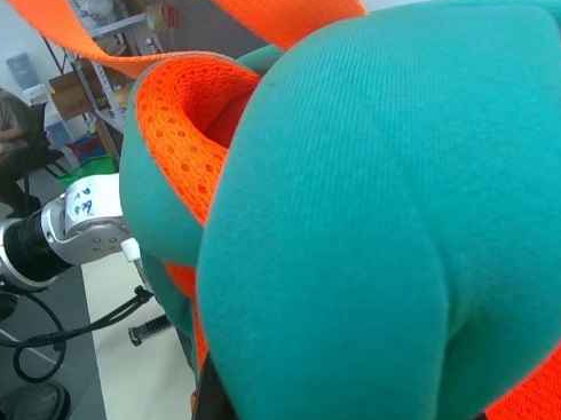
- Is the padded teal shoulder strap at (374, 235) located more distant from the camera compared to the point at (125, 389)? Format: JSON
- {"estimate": false}
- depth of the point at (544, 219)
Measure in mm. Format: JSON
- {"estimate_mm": 52}
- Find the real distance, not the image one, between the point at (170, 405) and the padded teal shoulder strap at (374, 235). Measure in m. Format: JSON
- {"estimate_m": 0.364}
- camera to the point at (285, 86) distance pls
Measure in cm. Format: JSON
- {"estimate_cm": 6.0}
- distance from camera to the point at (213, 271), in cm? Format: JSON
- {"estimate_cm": 5.9}
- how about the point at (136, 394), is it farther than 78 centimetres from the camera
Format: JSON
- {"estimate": false}
